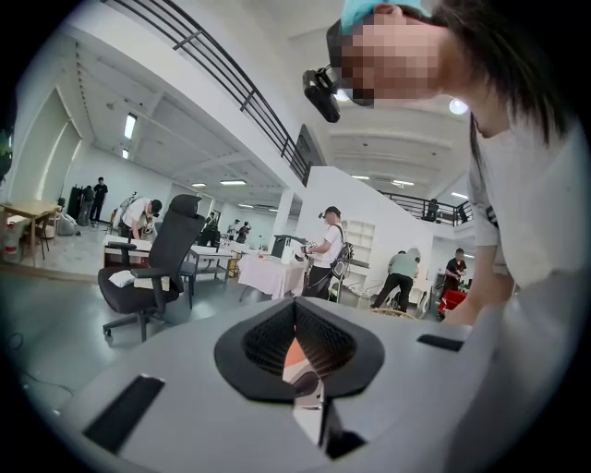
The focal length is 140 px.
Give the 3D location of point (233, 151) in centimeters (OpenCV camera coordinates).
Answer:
(-129.8, -174.8, 260.2)

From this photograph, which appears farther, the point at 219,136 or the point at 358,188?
the point at 358,188

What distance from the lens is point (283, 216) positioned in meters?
3.393

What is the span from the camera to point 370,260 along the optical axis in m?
3.148

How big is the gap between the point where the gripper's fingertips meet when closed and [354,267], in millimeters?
3399

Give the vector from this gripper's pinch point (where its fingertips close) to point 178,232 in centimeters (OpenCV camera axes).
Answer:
(-89.2, -6.1, 78.3)

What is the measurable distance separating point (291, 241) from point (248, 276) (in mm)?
1449

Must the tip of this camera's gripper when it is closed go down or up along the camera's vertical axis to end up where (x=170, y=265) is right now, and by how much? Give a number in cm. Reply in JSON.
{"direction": "down", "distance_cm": 18.0}

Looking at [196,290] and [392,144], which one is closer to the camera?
[196,290]

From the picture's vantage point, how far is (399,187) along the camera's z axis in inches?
261.15

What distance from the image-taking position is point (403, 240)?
296.0 cm

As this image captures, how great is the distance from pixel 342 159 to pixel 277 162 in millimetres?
5006

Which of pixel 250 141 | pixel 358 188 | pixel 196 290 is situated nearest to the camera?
pixel 196 290

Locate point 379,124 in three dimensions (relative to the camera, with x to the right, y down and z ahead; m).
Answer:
(3.121, -4.005, 3.846)

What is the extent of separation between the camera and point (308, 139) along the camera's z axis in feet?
17.064

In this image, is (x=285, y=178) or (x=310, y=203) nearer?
(x=285, y=178)

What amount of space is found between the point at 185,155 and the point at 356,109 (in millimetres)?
5588

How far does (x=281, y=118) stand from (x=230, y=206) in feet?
14.051

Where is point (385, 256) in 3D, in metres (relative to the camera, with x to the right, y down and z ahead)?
(2.254, 0.566, 3.044)

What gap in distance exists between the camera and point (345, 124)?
4.376 metres

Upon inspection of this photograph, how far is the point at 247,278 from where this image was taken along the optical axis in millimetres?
1556

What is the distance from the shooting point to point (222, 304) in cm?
152.8

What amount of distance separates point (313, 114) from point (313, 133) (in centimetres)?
65.8

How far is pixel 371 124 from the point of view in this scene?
396.8 cm

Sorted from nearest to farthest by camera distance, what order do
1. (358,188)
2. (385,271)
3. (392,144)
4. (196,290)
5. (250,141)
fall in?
(196,290) → (250,141) → (385,271) → (358,188) → (392,144)

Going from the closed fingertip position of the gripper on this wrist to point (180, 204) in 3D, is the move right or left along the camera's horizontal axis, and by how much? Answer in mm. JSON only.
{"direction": "left", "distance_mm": 927}

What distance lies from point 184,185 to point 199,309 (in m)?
5.645
